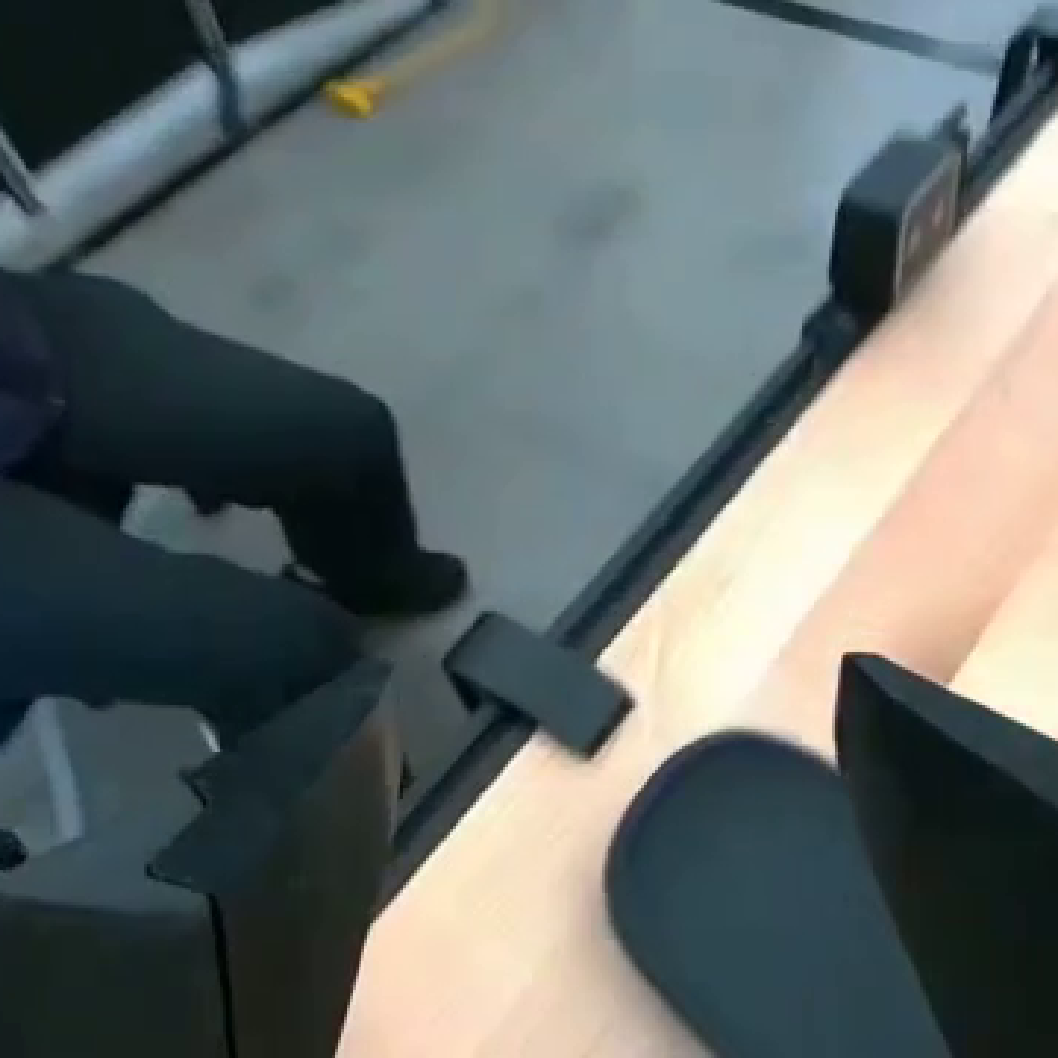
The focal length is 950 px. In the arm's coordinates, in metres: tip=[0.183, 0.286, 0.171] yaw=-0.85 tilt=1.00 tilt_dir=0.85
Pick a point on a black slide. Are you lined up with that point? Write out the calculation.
Black slide: pixel (750, 924)
Spot straight below the gripper: (685, 961)
Offset right in the image ≈ 0.016 m
Offset up in the image ≈ 0.008 m
Image right, in the arm's axes = (cos(yaw), sin(yaw)) = (cos(-0.85), sin(-0.85)) = (0.660, -0.751)
Image up, in the arm's axes = (-sin(yaw), cos(yaw)) = (0.751, 0.660)
Move = offset right × image right + offset up × image up = 0.016 × (0.660, -0.751) + 0.008 × (0.751, 0.660) = (0.017, -0.007) m
New position = tip + move = (0.183, 0.286) + (0.017, -0.007) = (0.200, 0.279) m
Distance to move = √(0.017² + (-0.007)²) = 0.018 m
Lined up (within 0.02 m)? 0.018 < 0.02, so yes
